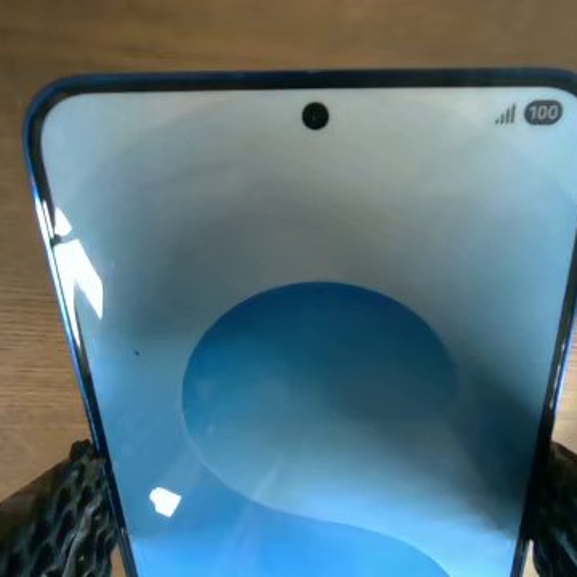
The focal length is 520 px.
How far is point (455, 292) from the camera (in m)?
0.08
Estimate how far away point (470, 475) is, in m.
0.09
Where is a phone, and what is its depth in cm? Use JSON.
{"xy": [318, 226], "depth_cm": 7.5}
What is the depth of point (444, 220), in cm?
7.4
